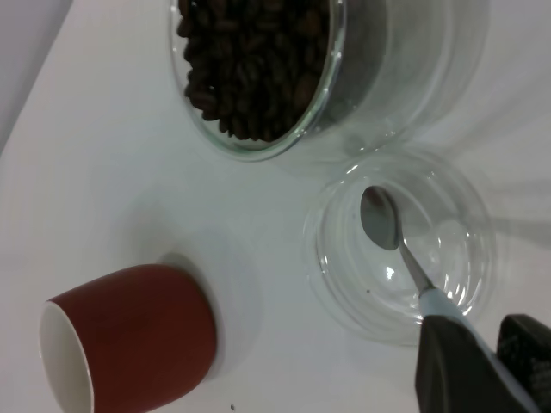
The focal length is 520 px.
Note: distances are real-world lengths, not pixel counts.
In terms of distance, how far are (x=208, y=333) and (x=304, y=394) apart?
3.08 inches

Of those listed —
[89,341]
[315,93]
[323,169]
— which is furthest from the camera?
[89,341]

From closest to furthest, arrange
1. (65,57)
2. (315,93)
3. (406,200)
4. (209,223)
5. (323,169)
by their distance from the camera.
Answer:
(315,93)
(406,200)
(323,169)
(209,223)
(65,57)

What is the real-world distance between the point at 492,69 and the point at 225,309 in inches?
8.42

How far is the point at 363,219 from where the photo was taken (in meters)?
0.242

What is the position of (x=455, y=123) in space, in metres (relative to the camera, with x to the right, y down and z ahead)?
(0.072, -0.035, 0.207)

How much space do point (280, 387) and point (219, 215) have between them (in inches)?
4.30

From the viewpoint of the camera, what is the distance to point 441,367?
0.101m

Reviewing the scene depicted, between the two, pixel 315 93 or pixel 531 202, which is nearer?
pixel 315 93

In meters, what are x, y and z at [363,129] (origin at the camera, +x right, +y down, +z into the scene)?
(0.042, -0.037, 0.237)

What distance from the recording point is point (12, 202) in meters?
0.597

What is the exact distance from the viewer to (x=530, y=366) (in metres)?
0.112

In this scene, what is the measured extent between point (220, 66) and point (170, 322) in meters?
0.182

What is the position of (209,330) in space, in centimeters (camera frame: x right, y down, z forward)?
(-4.0, 7.8, 34.2)

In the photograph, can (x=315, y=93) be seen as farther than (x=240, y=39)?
No

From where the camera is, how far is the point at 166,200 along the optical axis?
366 mm

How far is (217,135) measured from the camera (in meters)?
0.199

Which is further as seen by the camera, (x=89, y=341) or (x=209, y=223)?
(x=209, y=223)

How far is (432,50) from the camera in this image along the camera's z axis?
20.9 cm

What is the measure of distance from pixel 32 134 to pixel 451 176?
1.455 ft

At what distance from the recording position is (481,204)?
204 mm

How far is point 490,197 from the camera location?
201 mm

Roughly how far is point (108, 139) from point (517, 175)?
0.313 meters
